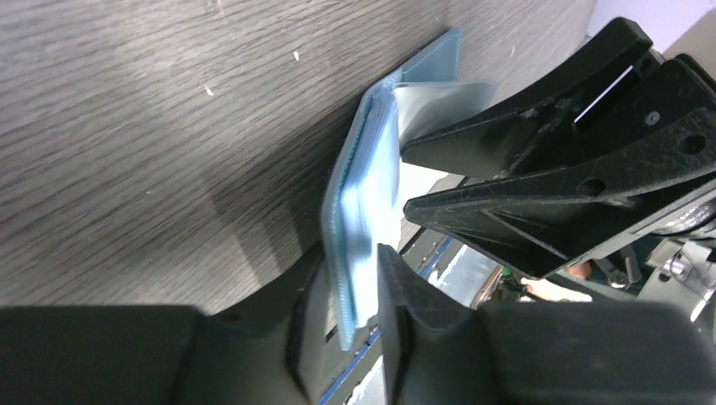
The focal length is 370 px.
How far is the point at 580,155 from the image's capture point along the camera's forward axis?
0.18m

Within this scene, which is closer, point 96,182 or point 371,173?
point 96,182

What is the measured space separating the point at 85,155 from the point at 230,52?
0.05 meters

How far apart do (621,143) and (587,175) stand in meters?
0.04

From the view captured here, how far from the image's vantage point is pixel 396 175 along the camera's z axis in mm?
179

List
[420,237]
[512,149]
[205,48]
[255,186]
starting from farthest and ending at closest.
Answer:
1. [420,237]
2. [512,149]
3. [255,186]
4. [205,48]

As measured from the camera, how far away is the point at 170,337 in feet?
0.11

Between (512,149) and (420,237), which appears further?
(420,237)

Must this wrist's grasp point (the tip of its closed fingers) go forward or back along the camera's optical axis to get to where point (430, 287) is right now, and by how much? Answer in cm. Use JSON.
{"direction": "back", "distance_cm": 5.3}

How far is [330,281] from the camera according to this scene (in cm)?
14.0

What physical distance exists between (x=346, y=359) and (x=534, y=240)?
0.565 feet

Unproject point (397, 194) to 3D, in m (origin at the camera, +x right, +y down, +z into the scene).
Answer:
(0.021, -0.005, 0.194)

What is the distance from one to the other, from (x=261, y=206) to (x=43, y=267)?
0.218 ft

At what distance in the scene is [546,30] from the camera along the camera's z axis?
0.37m

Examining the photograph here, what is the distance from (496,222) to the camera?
177 millimetres

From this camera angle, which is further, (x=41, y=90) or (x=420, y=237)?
(x=420, y=237)

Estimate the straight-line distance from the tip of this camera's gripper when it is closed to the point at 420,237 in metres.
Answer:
0.17

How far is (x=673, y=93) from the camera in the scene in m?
0.15

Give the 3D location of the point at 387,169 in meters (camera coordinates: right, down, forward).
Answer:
(0.012, -0.015, 0.156)

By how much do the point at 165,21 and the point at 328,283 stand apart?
0.321 feet

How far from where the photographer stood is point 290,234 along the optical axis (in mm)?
160

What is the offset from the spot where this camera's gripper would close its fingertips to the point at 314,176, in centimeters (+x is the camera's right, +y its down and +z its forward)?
(-1.6, -3.0, 0.8)

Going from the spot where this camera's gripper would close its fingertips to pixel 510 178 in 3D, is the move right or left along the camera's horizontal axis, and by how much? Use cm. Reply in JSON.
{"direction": "right", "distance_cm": 7.2}

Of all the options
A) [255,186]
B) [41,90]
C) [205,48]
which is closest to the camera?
[41,90]

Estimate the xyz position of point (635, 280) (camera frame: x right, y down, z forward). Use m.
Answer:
(0.821, 0.228, 1.068)

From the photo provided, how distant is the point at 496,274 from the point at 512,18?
594 mm

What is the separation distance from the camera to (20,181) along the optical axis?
7.7 centimetres
